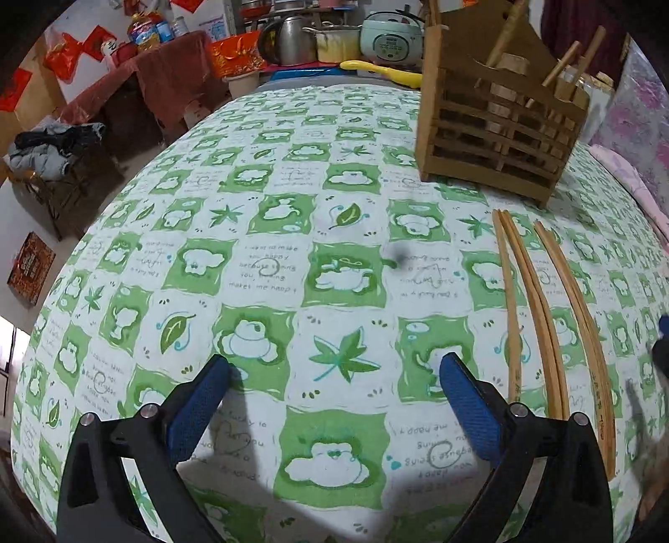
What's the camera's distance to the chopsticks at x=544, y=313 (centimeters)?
12.3 cm

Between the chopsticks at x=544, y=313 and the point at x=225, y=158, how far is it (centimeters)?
30.9 cm

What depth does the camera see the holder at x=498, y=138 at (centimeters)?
15.2 cm

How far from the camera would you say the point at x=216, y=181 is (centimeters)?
20.3 cm

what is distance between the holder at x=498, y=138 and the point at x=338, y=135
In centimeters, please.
16.6 cm

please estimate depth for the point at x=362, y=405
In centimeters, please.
10.2 cm

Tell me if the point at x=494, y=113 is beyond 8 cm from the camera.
Yes

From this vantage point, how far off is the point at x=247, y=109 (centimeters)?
34.6 cm

